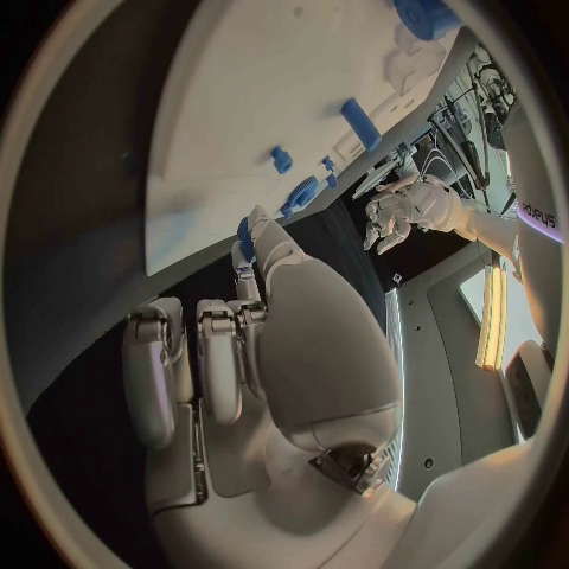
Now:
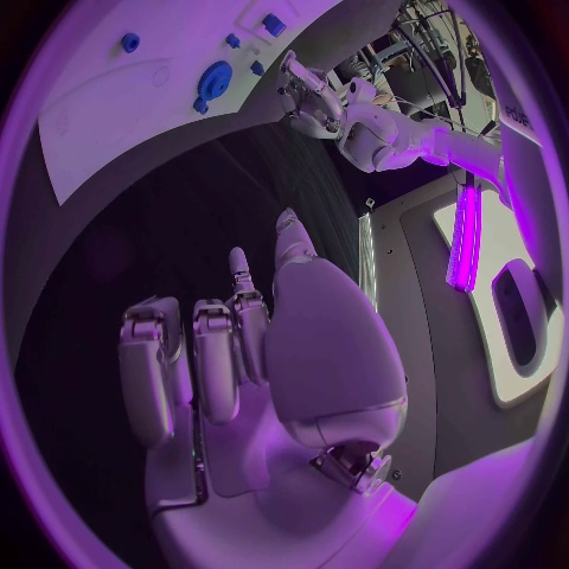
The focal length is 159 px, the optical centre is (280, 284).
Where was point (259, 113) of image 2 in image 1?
[315, 206]
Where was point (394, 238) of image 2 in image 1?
[421, 315]
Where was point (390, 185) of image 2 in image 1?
[417, 260]
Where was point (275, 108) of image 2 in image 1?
[327, 201]
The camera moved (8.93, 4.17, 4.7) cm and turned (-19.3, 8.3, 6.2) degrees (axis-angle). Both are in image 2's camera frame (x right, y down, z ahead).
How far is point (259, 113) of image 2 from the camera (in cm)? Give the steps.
In image 1: (315, 206)
Lens distortion: too large to triangulate
Depth by eye: about 40.6 cm
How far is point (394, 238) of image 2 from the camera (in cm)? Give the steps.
In image 1: (421, 315)
Lens distortion: too large to triangulate
Depth by eye: about 193.1 cm
